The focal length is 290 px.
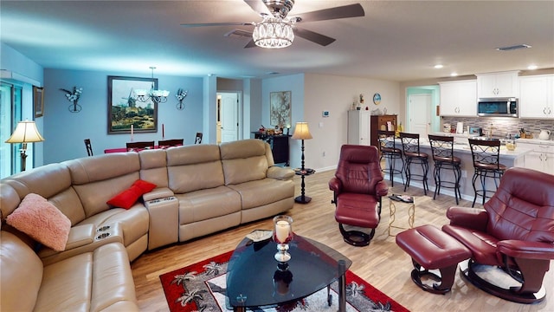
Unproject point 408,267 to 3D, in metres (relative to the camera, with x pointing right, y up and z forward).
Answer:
(1.30, -1.10, 2.86)

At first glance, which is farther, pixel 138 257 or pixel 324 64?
pixel 324 64

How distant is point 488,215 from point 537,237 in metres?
0.49

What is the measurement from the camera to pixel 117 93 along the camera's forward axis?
6.75 metres

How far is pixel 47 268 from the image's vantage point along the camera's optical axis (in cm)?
208

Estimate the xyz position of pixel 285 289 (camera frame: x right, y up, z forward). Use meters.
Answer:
(0.05, -0.88, 1.90)

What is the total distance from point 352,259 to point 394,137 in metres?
3.37

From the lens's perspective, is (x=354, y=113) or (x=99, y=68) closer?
(x=99, y=68)

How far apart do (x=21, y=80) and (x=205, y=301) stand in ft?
13.3

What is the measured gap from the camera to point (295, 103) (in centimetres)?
714

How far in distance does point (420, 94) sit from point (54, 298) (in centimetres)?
1058

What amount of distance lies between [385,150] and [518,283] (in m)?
3.54

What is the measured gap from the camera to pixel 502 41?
364cm

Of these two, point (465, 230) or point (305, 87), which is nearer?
point (465, 230)

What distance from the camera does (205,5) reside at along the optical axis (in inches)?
96.1

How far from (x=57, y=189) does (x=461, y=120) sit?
866 centimetres

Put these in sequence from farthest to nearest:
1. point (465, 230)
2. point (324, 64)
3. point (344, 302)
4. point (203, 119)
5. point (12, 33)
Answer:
point (203, 119) → point (324, 64) → point (12, 33) → point (465, 230) → point (344, 302)

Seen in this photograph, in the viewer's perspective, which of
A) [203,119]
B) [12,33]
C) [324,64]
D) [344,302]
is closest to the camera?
[344,302]

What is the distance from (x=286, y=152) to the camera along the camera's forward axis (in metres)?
7.57

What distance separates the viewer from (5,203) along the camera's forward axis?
200 centimetres

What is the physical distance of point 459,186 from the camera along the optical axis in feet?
16.4

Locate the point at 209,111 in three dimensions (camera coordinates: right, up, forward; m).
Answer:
(-1.80, 1.18, 7.65)

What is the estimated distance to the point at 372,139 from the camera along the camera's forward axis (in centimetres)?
791
